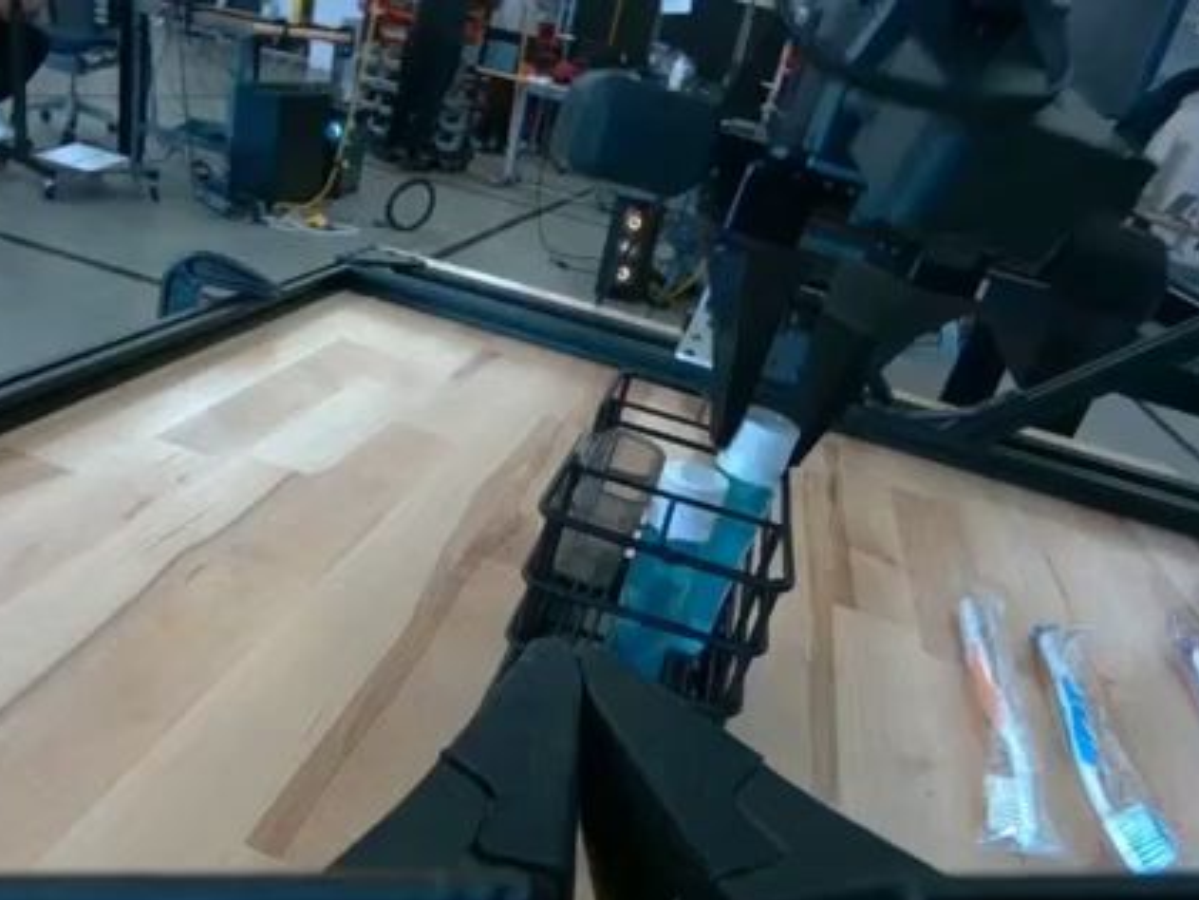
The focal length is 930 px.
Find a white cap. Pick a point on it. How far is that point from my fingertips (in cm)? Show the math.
Where the fingertips would meet: pixel (575, 683), depth ≈ 11.0 cm
White cap: pixel (756, 457), depth ≈ 32.2 cm
Ahead = object depth - fingertip depth = 32.2 - 11.0 = 21.2 cm
Right of the fingertips ≈ 8.3 cm
Down from the fingertips ≈ -4.2 cm
Distance = √(ahead² + right² + down²) = √(21.2² + 8.3² + (-4.2)²) = 23.2 cm
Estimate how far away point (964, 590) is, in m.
0.52
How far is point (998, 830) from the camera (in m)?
0.35
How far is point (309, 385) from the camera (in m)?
0.60
